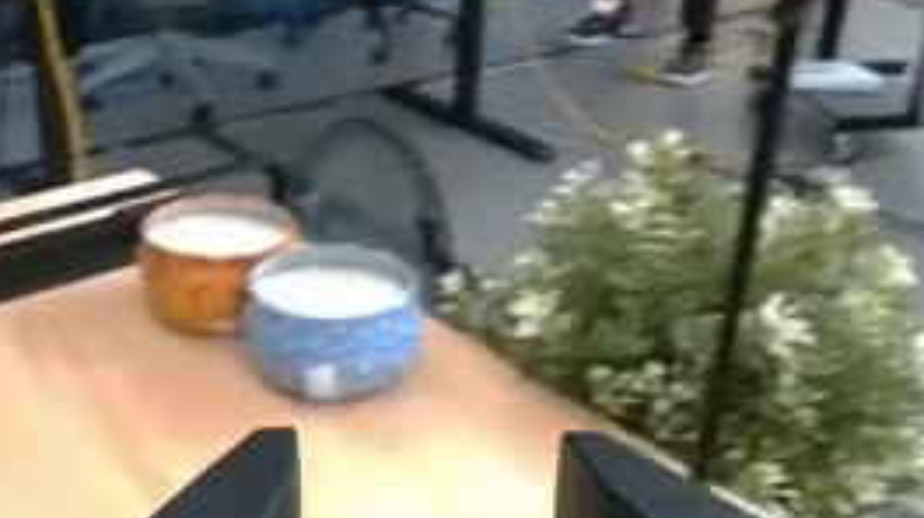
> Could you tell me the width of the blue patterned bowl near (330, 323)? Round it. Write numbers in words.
Six centimetres.
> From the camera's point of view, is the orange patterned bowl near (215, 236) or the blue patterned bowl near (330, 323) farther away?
The orange patterned bowl.
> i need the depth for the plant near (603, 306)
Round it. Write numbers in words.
Forty centimetres.
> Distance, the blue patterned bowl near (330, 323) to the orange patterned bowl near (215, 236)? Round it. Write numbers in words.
Eight centimetres.
